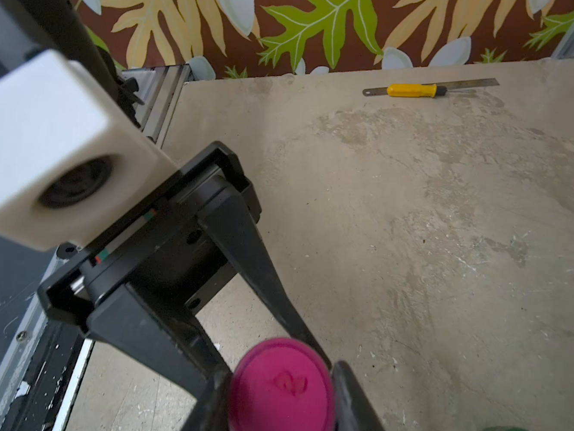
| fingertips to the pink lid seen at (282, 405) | 1cm |
